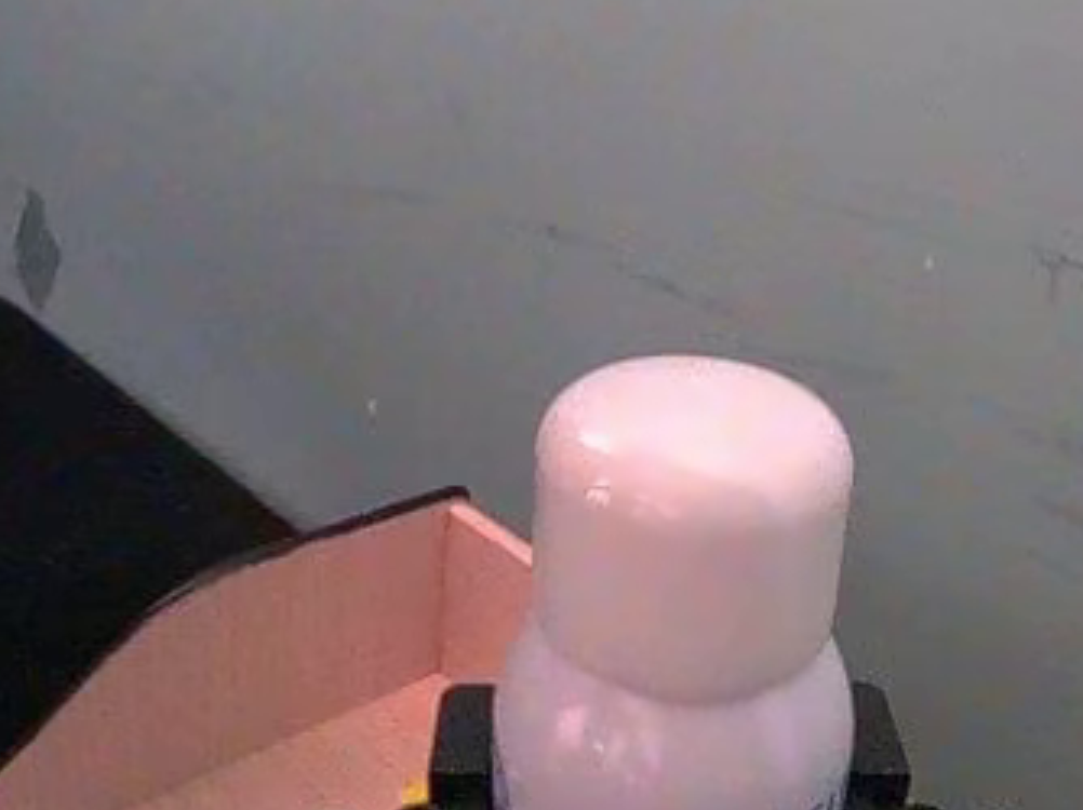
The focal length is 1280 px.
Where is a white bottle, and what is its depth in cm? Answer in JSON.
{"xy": [669, 701], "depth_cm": 12.7}
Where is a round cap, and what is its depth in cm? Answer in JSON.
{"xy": [692, 474], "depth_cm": 12.2}
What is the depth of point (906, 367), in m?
0.343
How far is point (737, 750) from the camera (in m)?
0.128
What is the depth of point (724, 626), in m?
0.124
